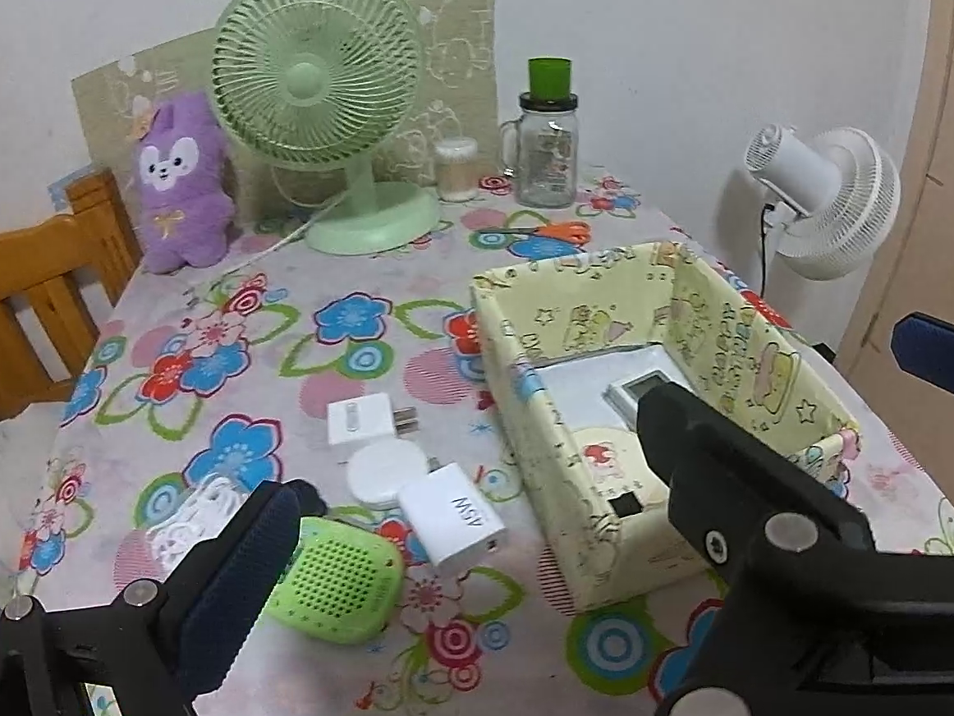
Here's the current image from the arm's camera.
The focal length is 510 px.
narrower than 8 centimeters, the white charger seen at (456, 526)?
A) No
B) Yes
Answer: B
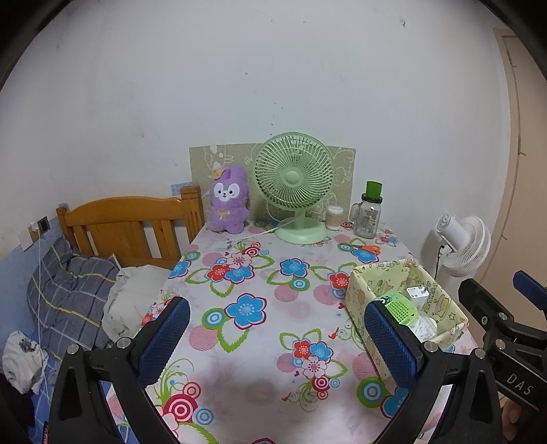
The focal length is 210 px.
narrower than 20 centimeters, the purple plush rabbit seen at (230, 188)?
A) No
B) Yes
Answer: B
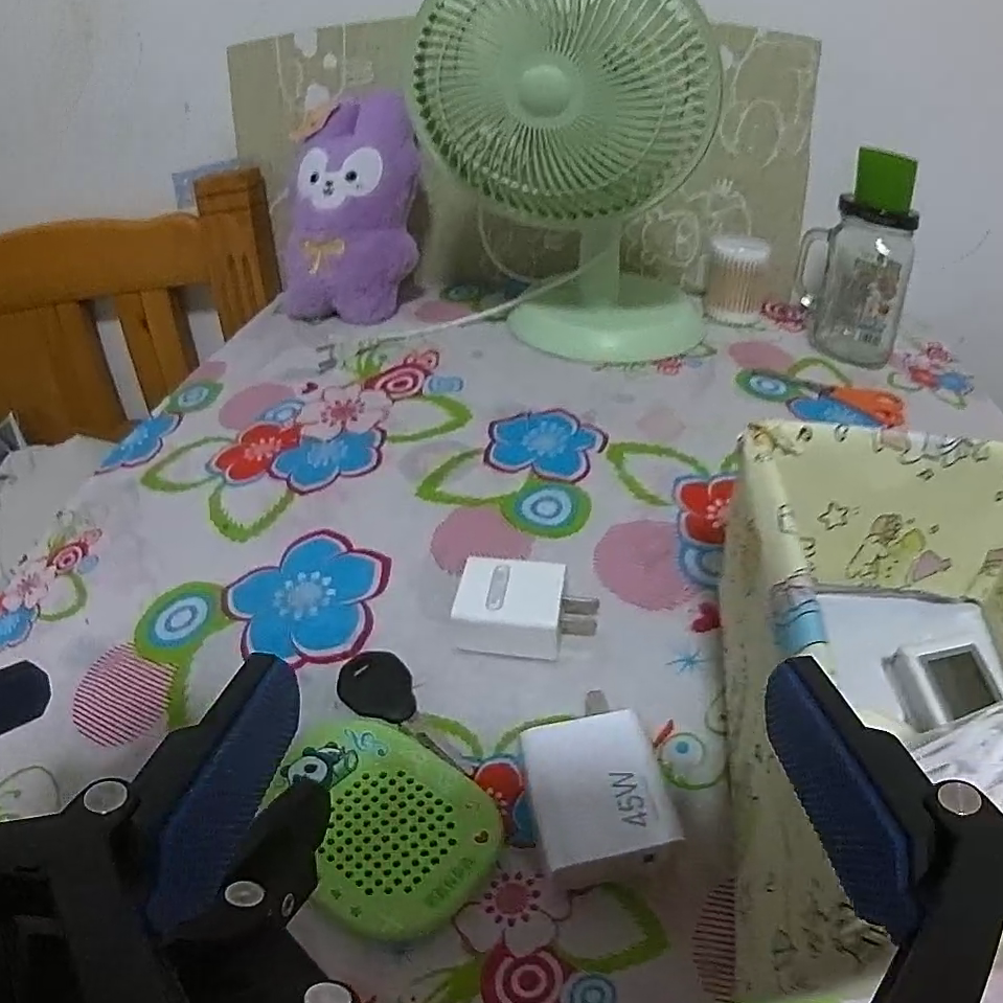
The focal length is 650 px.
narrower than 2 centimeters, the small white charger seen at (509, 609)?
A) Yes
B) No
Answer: B
